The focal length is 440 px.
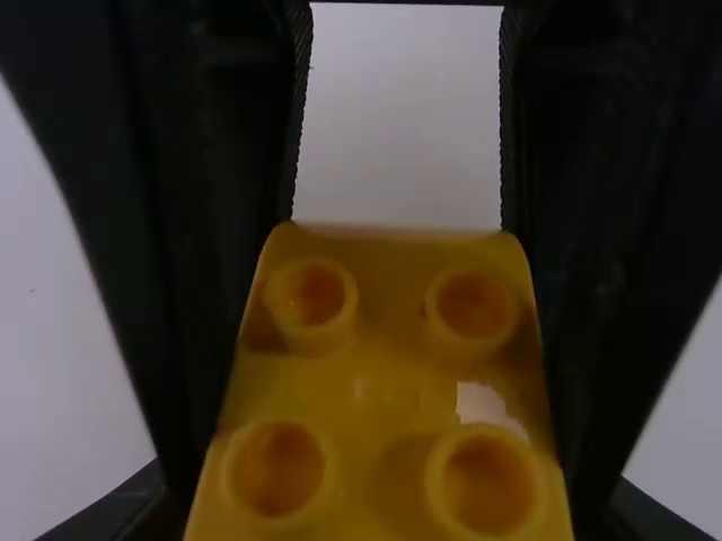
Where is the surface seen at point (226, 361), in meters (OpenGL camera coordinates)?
(-0.021, -0.013, -0.064)

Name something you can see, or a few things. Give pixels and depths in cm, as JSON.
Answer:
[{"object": "yellow block", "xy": [381, 378], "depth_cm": 5.8}]

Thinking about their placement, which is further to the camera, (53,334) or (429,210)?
(429,210)

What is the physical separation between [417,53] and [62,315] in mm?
194

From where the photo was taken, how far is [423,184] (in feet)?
0.52

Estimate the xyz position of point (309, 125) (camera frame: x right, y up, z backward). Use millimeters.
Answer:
(-25, 61, -181)

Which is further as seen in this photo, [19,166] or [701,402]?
[19,166]

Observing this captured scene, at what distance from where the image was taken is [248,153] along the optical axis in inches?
2.68

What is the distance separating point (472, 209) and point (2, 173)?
17.3 centimetres

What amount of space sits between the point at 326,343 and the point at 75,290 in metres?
0.11

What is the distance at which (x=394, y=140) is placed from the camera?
17.5cm

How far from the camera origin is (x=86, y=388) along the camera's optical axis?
0.11 metres

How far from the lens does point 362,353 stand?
60mm

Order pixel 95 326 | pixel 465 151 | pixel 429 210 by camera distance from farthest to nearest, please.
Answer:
pixel 465 151
pixel 429 210
pixel 95 326

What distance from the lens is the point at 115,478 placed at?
96mm

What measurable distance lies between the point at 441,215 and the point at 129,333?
0.12 metres

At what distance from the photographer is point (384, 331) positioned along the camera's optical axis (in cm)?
6.2

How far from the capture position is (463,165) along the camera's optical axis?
166 millimetres
